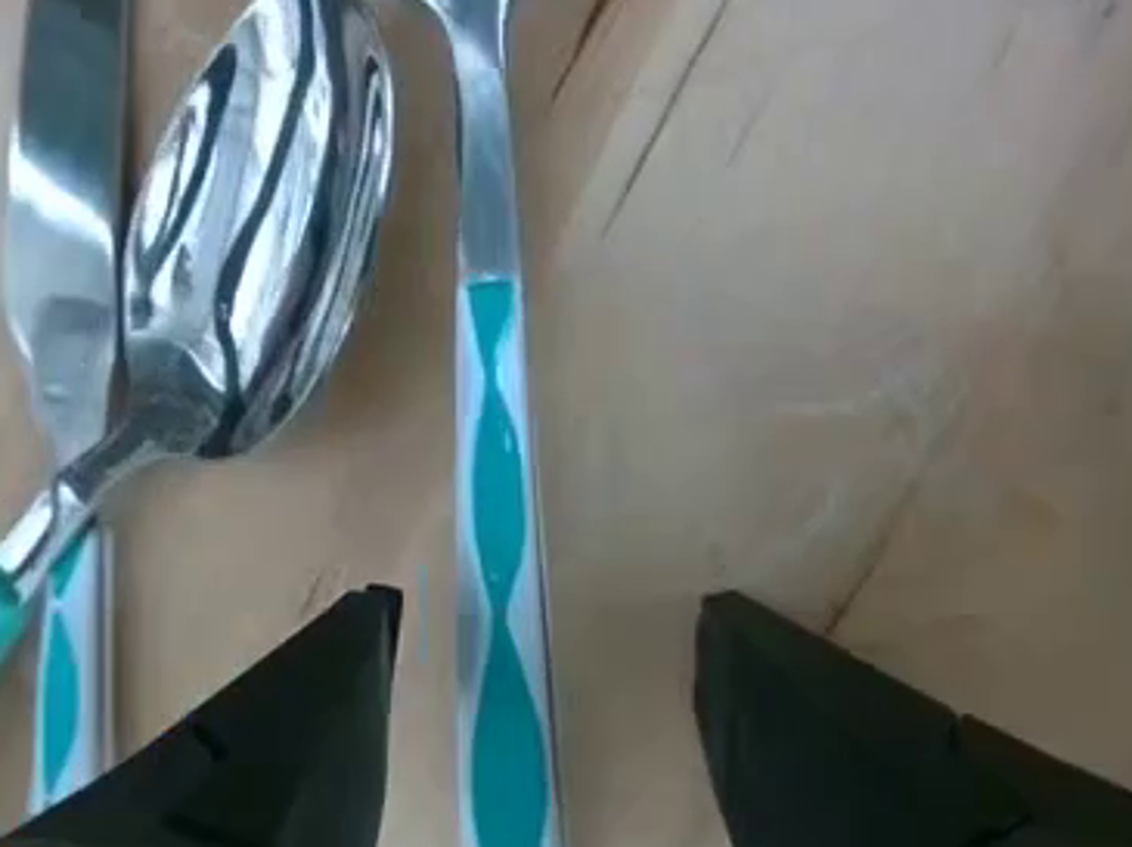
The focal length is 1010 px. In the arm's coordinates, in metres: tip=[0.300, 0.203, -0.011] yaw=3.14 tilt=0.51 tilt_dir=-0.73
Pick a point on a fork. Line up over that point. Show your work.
Fork: at (494, 448)
Spot straight below the gripper: (576, 644)
Gap right in the picture ≈ -0.007 m
Gap up in the picture ≈ 0.021 m
Picture right, in the arm's axes = (cos(yaw), sin(yaw)) = (cos(3.14), sin(3.14)) = (-1.000, 0.002)
Picture up, in the arm's axes = (-sin(yaw), cos(yaw)) = (-0.002, -1.000)
Move = gap right × picture right + gap up × picture up = -0.007 × (-1.000, 0.002) + 0.021 × (-0.002, -1.000) = (0.007, -0.021) m
Goal = tip + move = (0.300, 0.203) + (0.007, -0.021) = (0.307, 0.182) m
Length of the move = √(0.007² + (-0.021)²) = 0.022 m
Lined up already (within 0.02 m)? 0.022 ≥ 0.02, so no
